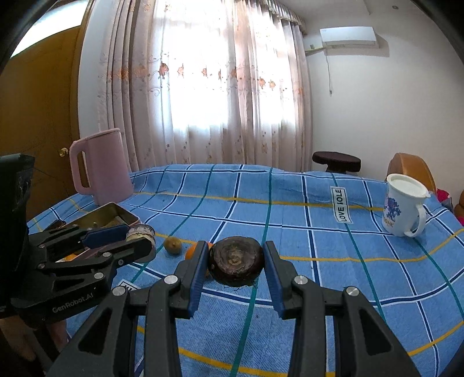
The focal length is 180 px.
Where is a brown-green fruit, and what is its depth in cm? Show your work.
Location: (173, 246)
Endpoints: (164, 240), (181, 250)
Apparent size = √((181 - 164)² + (250 - 240)²) = 20 px
Actual size ≈ 2.9 cm
Depth = focal length × actual size / apparent size = 180 × 2.9 / 20 = 26.1 cm
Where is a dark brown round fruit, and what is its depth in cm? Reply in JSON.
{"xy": [236, 261], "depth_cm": 10.5}
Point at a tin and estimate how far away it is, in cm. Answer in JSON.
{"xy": [123, 215], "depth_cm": 31.2}
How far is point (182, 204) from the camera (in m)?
0.408
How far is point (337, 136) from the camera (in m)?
2.008
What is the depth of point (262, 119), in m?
1.603
